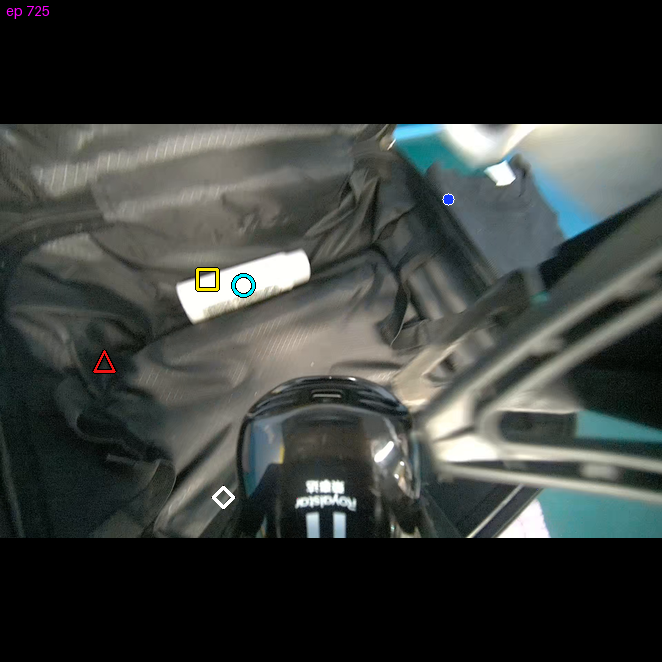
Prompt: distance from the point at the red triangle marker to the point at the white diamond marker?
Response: 14.6 cm

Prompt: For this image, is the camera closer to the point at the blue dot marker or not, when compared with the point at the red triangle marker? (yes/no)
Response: no

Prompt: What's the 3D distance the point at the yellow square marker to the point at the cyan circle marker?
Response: 3.6 cm

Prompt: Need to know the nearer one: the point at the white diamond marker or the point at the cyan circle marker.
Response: the point at the white diamond marker

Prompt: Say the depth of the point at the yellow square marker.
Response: 24.0 cm

